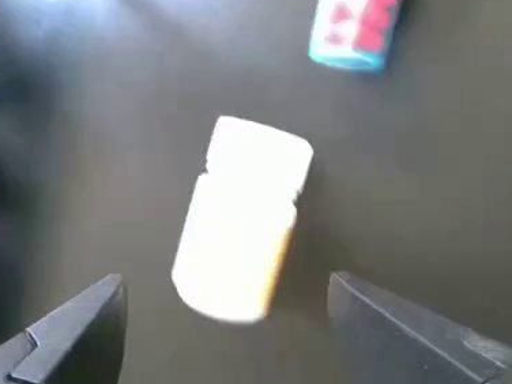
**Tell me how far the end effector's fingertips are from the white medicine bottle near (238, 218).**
My estimate: 3.9 centimeters.

